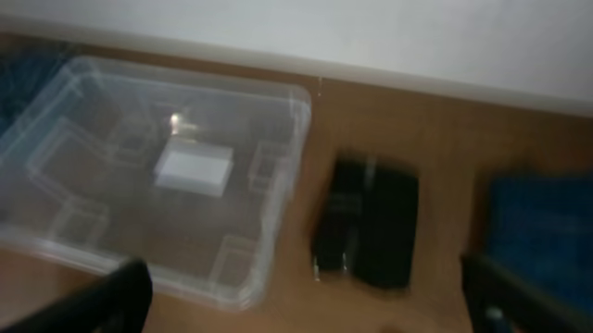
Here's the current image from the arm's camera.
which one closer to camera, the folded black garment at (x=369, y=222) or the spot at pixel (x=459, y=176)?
the folded black garment at (x=369, y=222)
